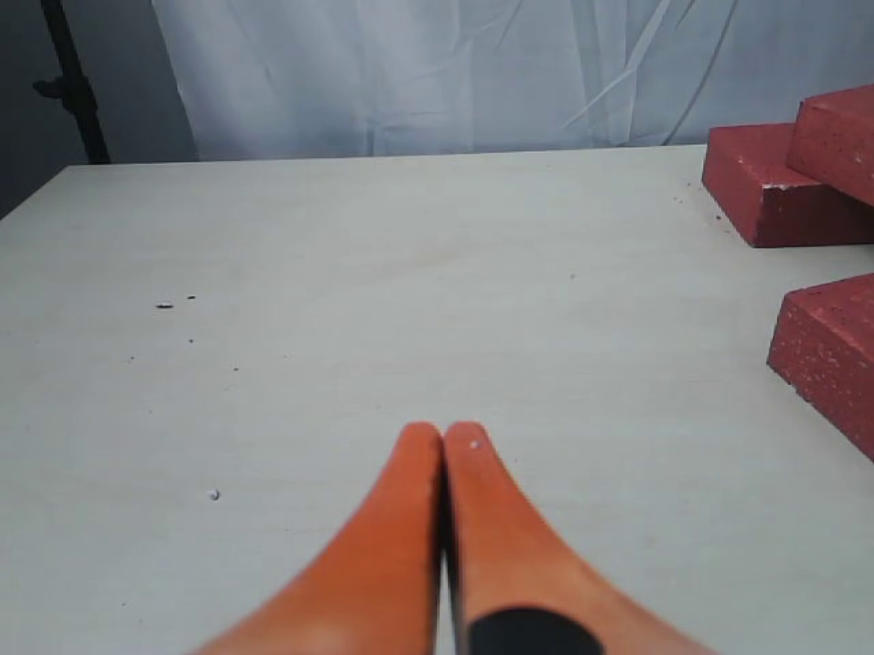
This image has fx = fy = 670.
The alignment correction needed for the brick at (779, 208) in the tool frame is 23.8 centimeters right and 3.6 centimeters down.
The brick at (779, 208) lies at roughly 47.2 centimeters from the camera.
